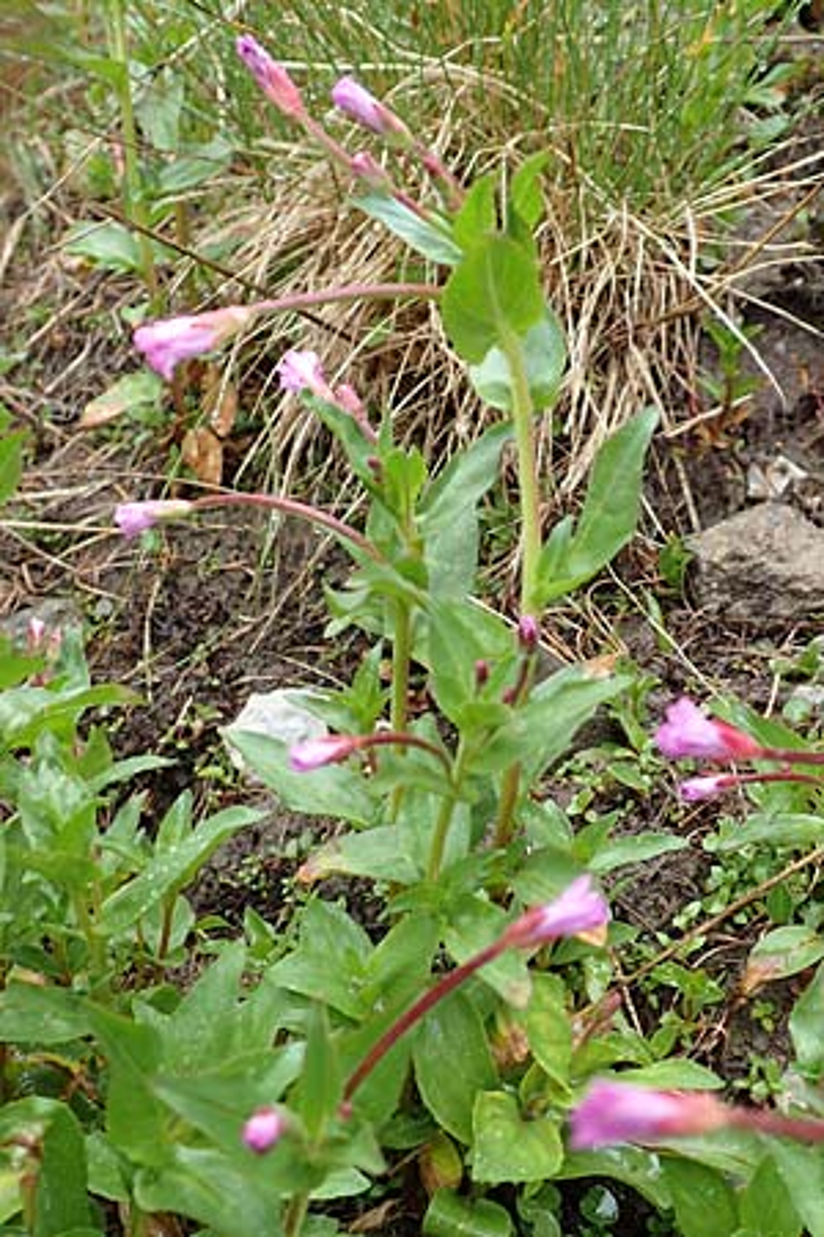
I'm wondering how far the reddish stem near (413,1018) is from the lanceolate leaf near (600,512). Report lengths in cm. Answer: Measured point to point, the lanceolate leaf near (600,512) and the reddish stem near (413,1018) are 10.7cm apart.
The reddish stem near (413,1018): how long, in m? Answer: In the real world, the longest dimension of the reddish stem near (413,1018) is about 0.034m.
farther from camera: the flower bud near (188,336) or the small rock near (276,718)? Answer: Ranking the flower bud near (188,336) and the small rock near (276,718) by depth, the farther comes out as the small rock.
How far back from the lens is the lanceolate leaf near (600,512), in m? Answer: The camera is separated from the lanceolate leaf near (600,512) by 0.462m.
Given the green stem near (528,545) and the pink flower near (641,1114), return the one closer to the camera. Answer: Comparing how far the green stem near (528,545) and the pink flower near (641,1114) are from the camera, the nearer is the pink flower.
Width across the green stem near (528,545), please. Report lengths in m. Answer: Side to side, the width of the green stem near (528,545) is about 0.003m.
